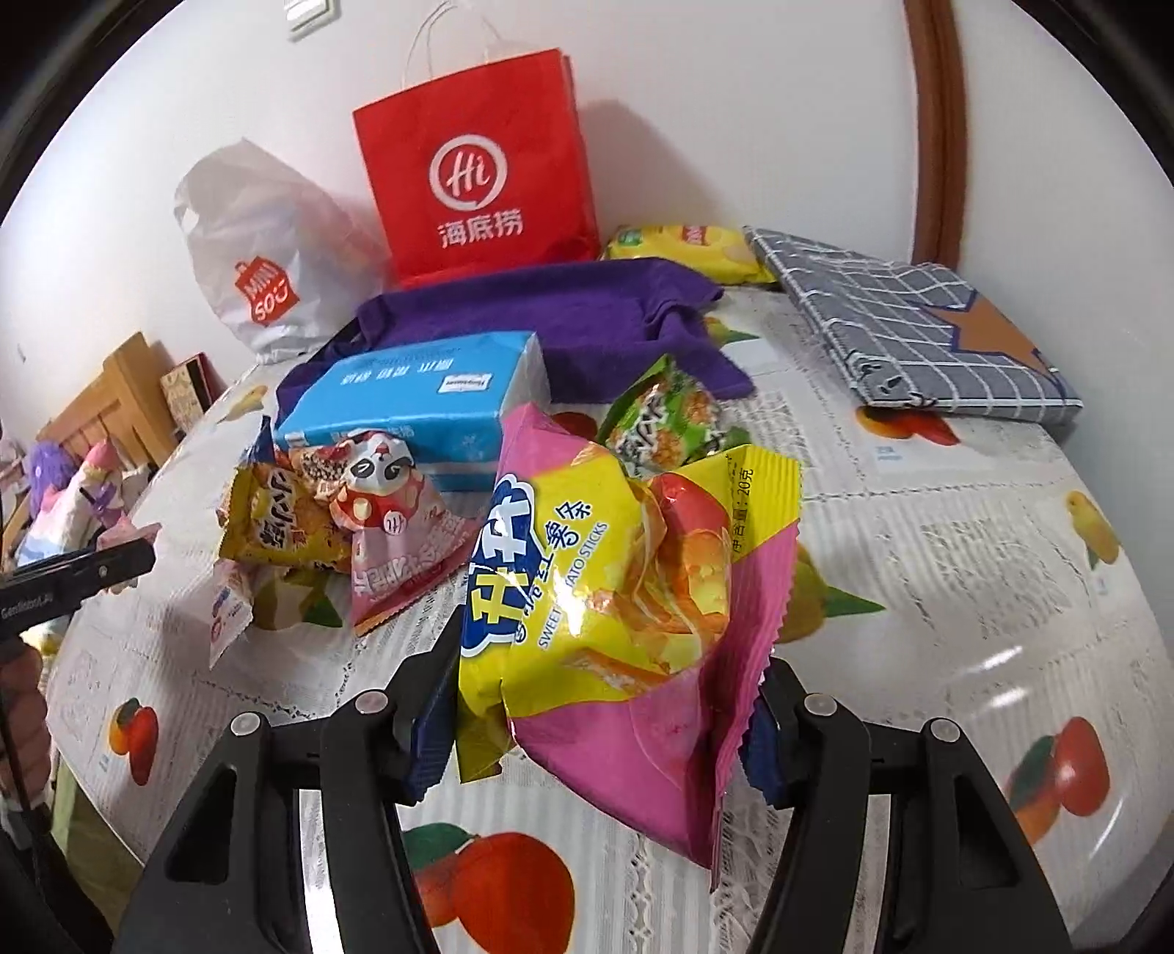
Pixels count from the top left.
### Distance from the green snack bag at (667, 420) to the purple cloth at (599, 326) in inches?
About 7.7 inches.

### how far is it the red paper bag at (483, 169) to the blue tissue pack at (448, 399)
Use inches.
About 12.4 inches.

